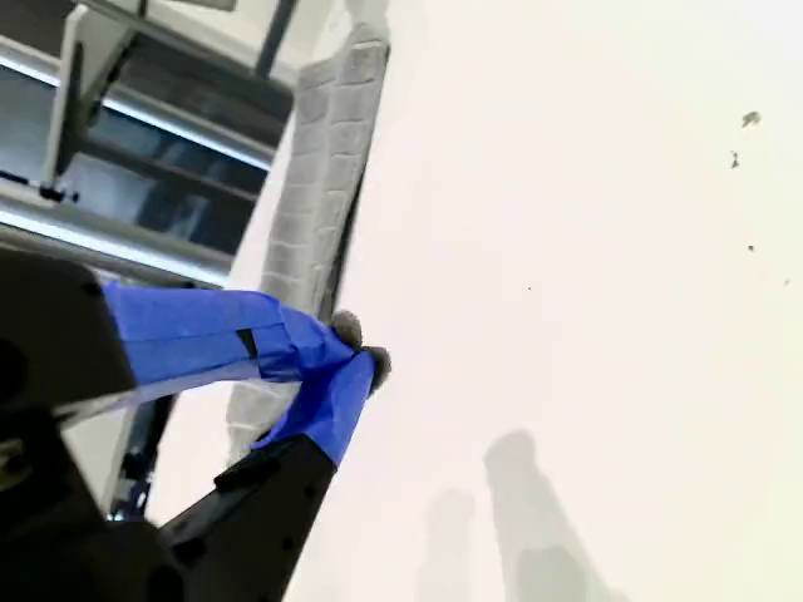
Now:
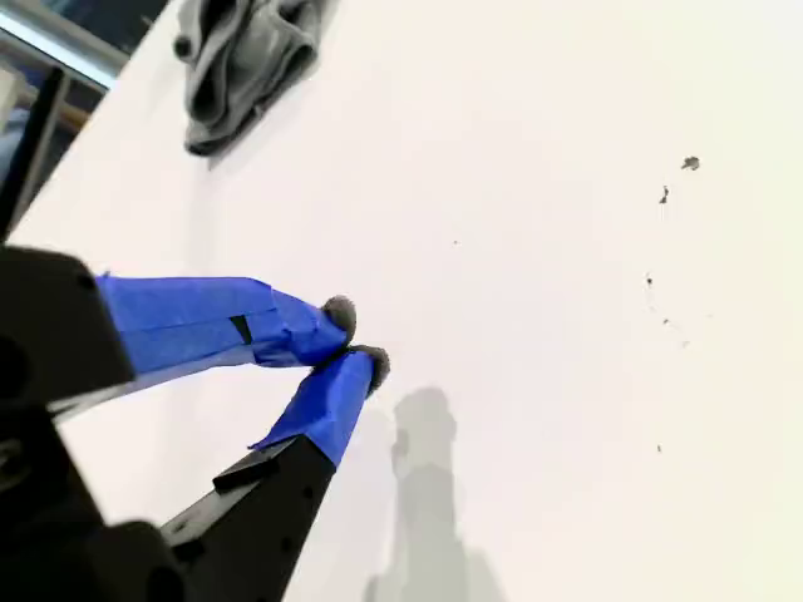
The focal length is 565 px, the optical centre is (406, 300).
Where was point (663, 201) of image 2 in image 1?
[733, 165]
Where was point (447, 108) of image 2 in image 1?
[497, 176]
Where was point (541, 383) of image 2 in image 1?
[659, 398]
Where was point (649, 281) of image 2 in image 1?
[749, 248]
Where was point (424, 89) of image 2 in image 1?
[474, 170]
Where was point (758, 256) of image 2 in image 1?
out of view
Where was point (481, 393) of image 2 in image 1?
[596, 431]
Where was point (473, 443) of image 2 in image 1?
[602, 490]
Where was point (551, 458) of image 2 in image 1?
[696, 480]
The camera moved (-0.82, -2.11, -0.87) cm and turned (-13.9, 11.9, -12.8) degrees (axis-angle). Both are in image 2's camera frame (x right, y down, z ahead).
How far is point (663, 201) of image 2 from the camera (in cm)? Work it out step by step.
Match in image 1: (733, 165)
Lens distortion: small
With the camera's turn undone = (733, 165) rotated by (13.9, -11.9, 12.8) degrees = (644, 95)
Shift in y = 95 - 201 = -106 px
Pixels from centre = 95 - 300 = -205 px
Depth = (focal length × move down - pixels from centre × move ahead) / shift = (565 × (-2.11) - (-205) × (-0.87)) / (-106) = (-1192.15 - 178.35) / (-106) = -1370.5 / (-106) = 12.9 cm
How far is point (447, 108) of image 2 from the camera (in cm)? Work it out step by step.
Match in image 1: (497, 176)
Lens distortion: small
With the camera's turn undone = (497, 176) rotated by (13.9, -11.9, 12.8) degrees = (425, 38)
Shift in y = 38 - 108 = -70 px
Pixels from centre = 38 - 300 = -262 px
Depth = (focal length × move down - pixels from centre × move ahead) / shift = (565 × (-2.11) - (-262) × (-0.87)) / (-70) = (-1192.15 - 227.94) / (-70) = -1420.09 / (-70) = 20.3 cm
